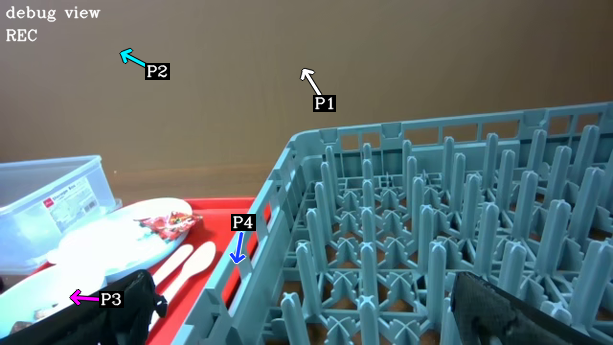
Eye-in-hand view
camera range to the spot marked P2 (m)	0.619
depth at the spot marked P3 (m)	0.358
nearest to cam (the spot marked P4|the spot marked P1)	spot marked P4
